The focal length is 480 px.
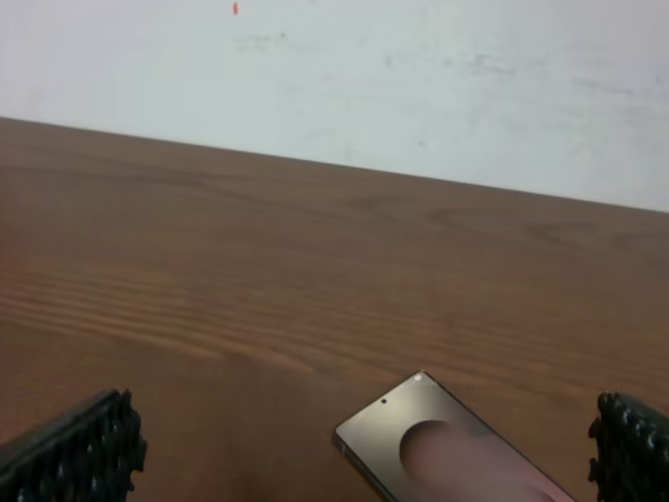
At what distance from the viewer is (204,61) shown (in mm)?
569

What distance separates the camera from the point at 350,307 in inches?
14.95

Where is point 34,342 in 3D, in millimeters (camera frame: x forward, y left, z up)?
(326, 193, -59)

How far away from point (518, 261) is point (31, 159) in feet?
1.741

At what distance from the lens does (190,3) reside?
0.539 metres

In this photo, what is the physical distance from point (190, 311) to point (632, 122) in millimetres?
527

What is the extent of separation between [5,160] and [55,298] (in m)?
0.268

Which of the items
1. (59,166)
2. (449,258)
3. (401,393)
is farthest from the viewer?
(59,166)

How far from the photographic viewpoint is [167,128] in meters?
0.618

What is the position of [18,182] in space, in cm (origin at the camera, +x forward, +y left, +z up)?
(50.4, 31.4, 6.8)

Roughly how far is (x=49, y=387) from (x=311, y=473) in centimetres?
16.4

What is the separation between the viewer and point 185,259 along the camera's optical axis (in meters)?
0.415

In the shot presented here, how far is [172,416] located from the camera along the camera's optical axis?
284 millimetres

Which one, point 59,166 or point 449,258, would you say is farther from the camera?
point 59,166

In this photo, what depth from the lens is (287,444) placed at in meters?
0.273

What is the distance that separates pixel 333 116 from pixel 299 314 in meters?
0.301

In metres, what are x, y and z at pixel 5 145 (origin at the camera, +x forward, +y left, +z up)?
(0.574, 0.372, 0.119)

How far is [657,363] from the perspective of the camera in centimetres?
35.0

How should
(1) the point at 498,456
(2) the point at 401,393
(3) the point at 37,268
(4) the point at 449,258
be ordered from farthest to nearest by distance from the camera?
(4) the point at 449,258 > (3) the point at 37,268 > (2) the point at 401,393 > (1) the point at 498,456

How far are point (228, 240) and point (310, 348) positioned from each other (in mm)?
155

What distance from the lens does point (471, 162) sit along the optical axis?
588 mm

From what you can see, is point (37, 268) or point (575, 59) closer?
point (37, 268)

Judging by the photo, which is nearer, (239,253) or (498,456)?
(498,456)
